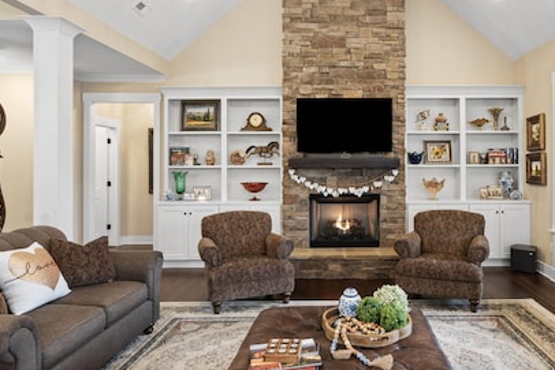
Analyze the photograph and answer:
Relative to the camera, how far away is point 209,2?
5.79 metres

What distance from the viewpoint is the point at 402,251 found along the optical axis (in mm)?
4445

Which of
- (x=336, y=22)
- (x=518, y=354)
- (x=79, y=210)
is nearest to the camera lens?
(x=518, y=354)

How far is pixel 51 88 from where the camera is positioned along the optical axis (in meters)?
4.16

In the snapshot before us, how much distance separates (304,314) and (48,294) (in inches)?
67.0

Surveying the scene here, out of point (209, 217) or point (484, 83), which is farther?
point (484, 83)

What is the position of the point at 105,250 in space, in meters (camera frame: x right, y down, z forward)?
(-1.34, 0.51, 3.87)

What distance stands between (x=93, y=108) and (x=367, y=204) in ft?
13.9

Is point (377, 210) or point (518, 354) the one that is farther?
point (377, 210)

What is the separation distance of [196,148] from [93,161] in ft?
4.86

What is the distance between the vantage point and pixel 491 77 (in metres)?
5.96

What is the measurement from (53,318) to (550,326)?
3711mm

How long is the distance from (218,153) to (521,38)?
14.6 feet

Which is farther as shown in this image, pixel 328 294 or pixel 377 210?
pixel 377 210

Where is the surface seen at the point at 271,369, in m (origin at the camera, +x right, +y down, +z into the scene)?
(-0.02, 0.86, 2.22)

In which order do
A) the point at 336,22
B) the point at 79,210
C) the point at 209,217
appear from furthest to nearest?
1. the point at 79,210
2. the point at 336,22
3. the point at 209,217

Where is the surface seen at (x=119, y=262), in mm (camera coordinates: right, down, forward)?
(-1269, 626, 3974)

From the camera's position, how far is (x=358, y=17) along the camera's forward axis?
19.2ft

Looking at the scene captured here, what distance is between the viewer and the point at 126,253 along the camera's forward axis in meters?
4.03

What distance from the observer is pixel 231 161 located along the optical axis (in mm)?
6535

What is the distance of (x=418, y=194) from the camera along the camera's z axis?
627 cm

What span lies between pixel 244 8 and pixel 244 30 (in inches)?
12.3

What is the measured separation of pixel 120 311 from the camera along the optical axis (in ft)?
11.4
